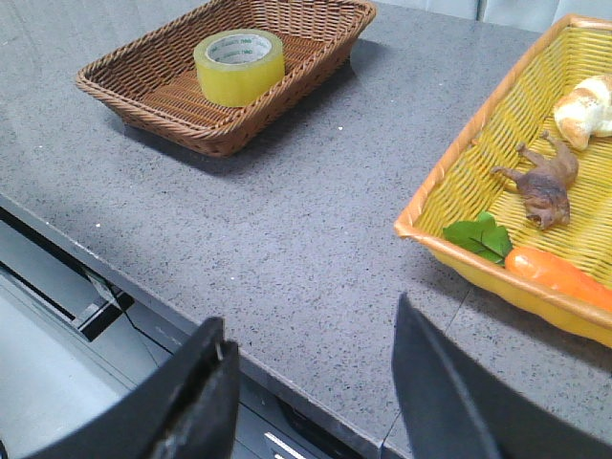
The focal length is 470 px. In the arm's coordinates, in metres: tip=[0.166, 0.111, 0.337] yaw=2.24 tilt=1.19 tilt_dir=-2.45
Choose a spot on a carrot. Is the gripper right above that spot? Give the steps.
Carrot: pixel (558, 275)
Where the gripper would land: below the image
Error right in the image ≈ 0.165 m
Error up in the image ≈ 0.157 m
Image right, in the arm's axes = (cos(yaw), sin(yaw)) = (cos(2.24), sin(2.24)) = (-0.620, 0.784)
Image up, in the arm's axes = (-sin(yaw), cos(yaw)) = (-0.784, -0.620)
Move = error right · image right + error up · image up = 0.165 · (-0.620, 0.784) + 0.157 · (-0.784, -0.620) = (-0.225, 0.032) m
New position = tip + move = (0.166, 0.111) + (-0.225, 0.032) = (-0.059, 0.143) m
Distance to move = √((-0.225)² + 0.032²) = 0.227 m
Lined up (within 0.02 m)? 0.227 ≥ 0.02, so no
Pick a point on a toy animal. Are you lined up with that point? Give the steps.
Toy animal: pixel (545, 181)
Where the gripper would land: below the image
Error right in the image ≈ 0.193 m
Error up in the image ≈ 0.260 m
Image right, in the arm's axes = (cos(yaw), sin(yaw)) = (cos(2.24), sin(2.24)) = (-0.620, 0.784)
Image up, in the arm's axes = (-sin(yaw), cos(yaw)) = (-0.784, -0.620)
Move = error right · image right + error up · image up = 0.193 · (-0.620, 0.784) + 0.260 · (-0.784, -0.620) = (-0.324, -0.010) m
New position = tip + move = (0.166, 0.111) + (-0.324, -0.010) = (-0.158, 0.101) m
Distance to move = √((-0.324)² + (-0.010)²) = 0.324 m
Lined up (within 0.02 m)? 0.324 ≥ 0.02, so no
